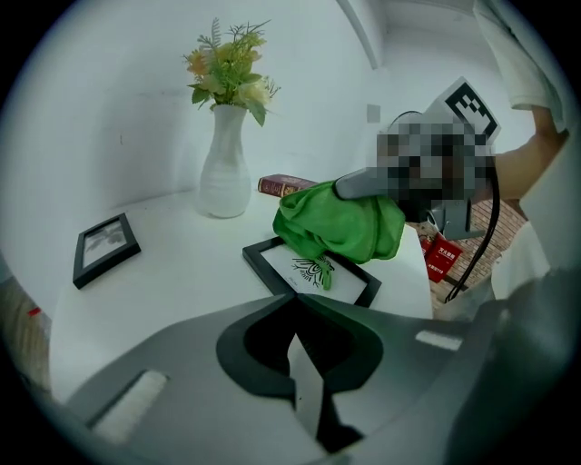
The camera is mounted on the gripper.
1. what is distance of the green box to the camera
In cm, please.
can't see any green box
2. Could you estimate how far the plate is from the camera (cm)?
not found
